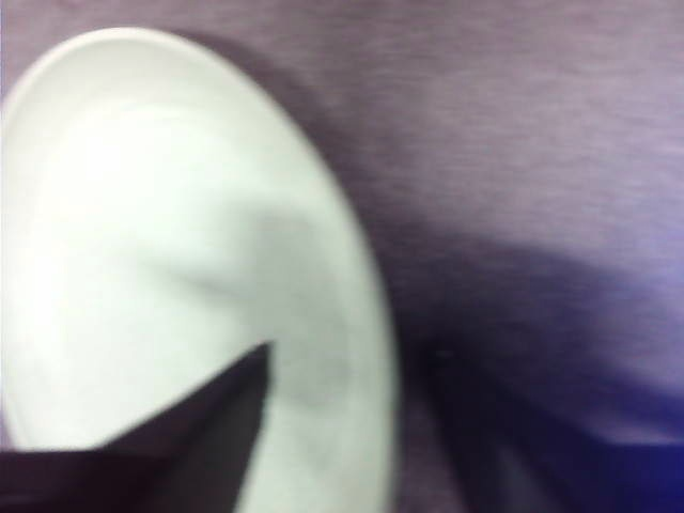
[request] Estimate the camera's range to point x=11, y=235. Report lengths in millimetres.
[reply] 200 mm
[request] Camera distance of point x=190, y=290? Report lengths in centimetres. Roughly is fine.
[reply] 17 cm
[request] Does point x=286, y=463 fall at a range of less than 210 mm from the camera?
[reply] yep
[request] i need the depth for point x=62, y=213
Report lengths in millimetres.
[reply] 197 mm
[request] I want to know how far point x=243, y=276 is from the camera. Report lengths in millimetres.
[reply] 157 mm
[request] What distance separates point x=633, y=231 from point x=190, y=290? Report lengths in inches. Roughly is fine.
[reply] 5 in
